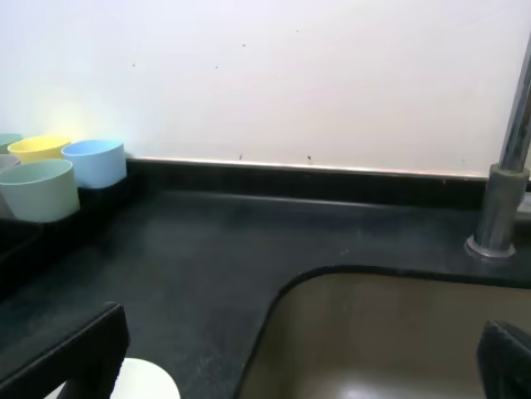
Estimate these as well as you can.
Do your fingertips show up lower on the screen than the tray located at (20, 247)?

yes

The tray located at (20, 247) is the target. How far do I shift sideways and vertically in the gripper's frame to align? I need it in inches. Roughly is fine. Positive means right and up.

-11, -5

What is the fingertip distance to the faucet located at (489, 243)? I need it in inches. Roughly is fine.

13

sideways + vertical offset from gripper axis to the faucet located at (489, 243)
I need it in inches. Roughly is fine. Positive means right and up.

7, -5

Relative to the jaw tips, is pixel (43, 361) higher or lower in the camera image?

lower

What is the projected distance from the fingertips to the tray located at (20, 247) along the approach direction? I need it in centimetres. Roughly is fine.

21

